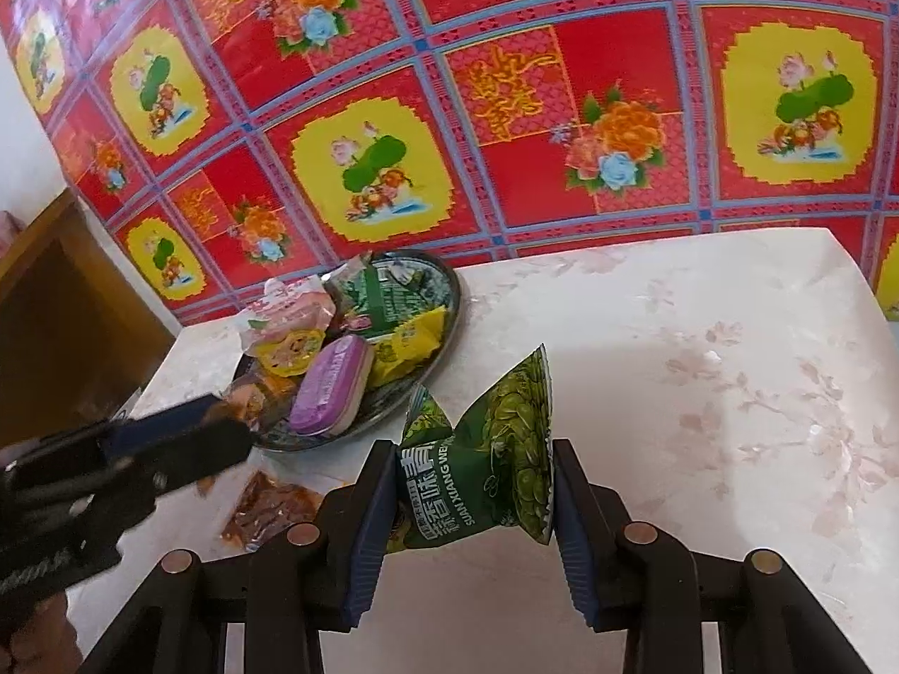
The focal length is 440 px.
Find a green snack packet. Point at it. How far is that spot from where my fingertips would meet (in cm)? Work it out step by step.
Where the fingertips would meet: at (479, 458), depth ≈ 12.9 cm
Green snack packet: at (475, 475), depth ≈ 10.1 cm
Forward = object depth − fingertip depth = 10.1 − 12.9 = -2.8 cm
Right of the fingertips ≈ -0.1 cm
Down from the fingertips ≈ -0.3 cm
Total distance = √(forward² + right² + down²) = √((-2.8)² + (-0.1)² + (-0.3)²) = 2.8 cm
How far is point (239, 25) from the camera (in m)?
0.200
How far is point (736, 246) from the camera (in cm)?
22.6
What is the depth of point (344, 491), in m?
0.092
